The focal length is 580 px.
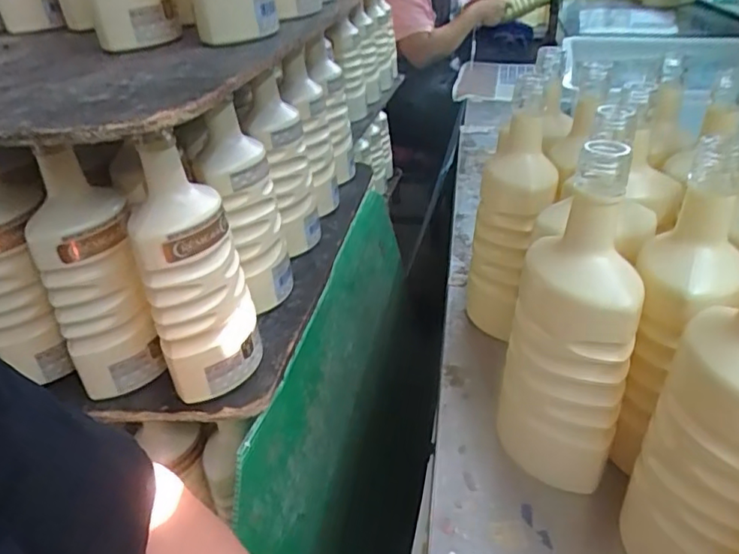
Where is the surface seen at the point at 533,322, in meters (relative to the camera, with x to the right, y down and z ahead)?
(0.114, 0.032, 0.407)

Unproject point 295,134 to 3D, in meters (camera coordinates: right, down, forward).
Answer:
(-0.081, -0.156, 0.640)

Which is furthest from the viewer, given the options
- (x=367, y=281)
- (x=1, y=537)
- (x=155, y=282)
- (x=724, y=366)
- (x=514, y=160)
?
(x=367, y=281)

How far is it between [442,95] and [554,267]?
715 mm

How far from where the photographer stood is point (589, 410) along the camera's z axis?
1.318 ft

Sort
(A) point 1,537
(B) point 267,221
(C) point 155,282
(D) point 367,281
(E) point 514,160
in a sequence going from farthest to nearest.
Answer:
(D) point 367,281 → (B) point 267,221 → (E) point 514,160 → (C) point 155,282 → (A) point 1,537

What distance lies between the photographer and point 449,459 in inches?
18.59

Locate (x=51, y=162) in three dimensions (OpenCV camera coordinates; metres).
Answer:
(-0.247, -0.089, 0.454)

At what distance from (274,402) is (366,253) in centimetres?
30.9

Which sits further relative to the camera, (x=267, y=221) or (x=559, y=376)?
(x=267, y=221)

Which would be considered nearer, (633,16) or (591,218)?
(591,218)

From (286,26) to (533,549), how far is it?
1.630ft

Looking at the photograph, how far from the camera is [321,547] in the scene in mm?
665

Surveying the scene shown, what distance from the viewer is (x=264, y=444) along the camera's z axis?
52.7 centimetres

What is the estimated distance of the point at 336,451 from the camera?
2.237ft

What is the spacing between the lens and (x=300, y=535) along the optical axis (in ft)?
1.938

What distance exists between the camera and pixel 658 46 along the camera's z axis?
729 millimetres

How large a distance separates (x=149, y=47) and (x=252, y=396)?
33.6cm

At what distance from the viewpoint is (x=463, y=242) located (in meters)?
0.733

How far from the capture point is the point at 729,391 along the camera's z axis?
29.4 cm

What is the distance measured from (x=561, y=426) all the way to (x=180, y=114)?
0.335m

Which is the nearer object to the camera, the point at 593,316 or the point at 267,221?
the point at 593,316

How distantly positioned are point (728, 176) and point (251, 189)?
38.3cm
